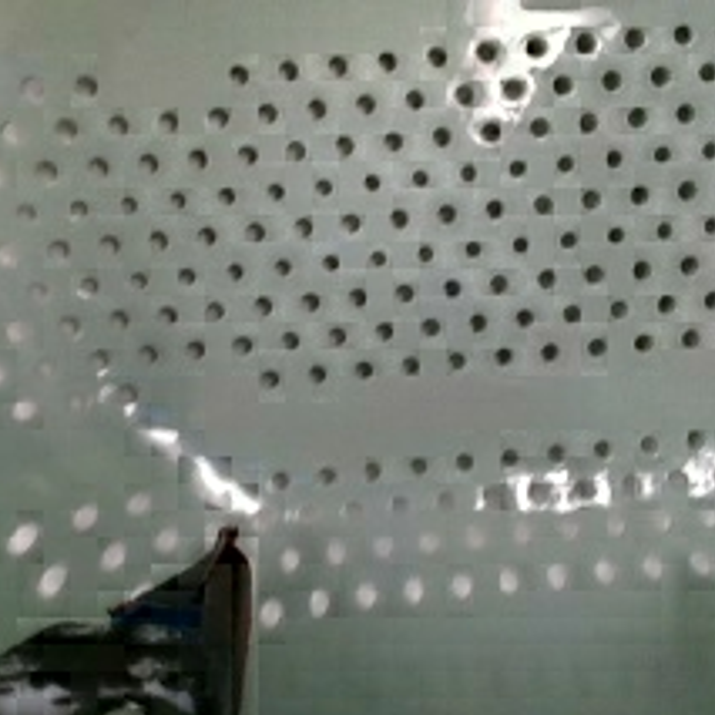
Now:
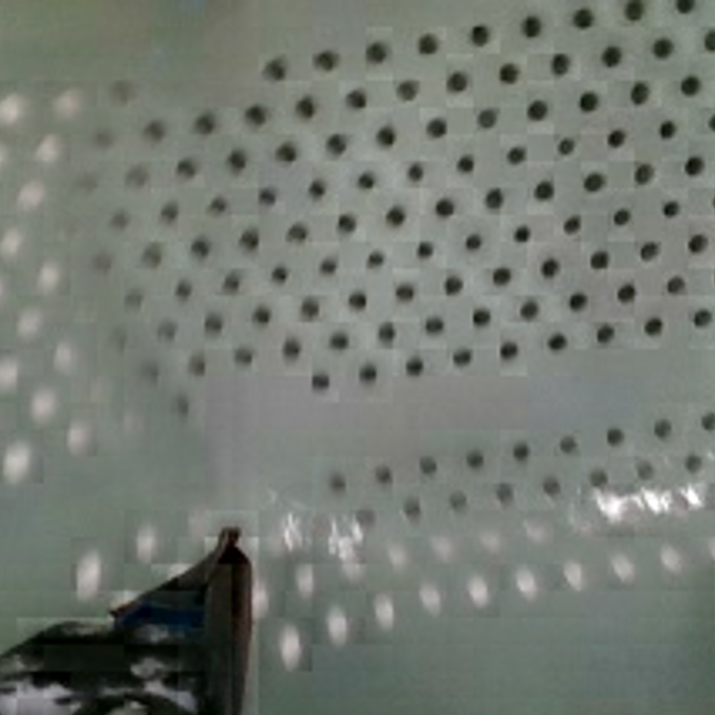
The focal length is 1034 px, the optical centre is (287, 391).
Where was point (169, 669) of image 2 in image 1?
on the gripper
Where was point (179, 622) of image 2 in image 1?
on the gripper
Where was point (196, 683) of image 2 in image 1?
on the gripper
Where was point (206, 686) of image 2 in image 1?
on the gripper
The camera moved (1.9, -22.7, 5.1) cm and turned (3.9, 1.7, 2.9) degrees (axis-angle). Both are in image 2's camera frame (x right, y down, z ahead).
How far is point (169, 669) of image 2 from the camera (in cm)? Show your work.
In image 1: it moves with the camera, so can't triangulate
Depth ≈ 11.4 cm
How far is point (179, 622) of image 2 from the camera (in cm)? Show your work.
In image 1: it moves with the camera, so can't triangulate
Depth ≈ 12.7 cm
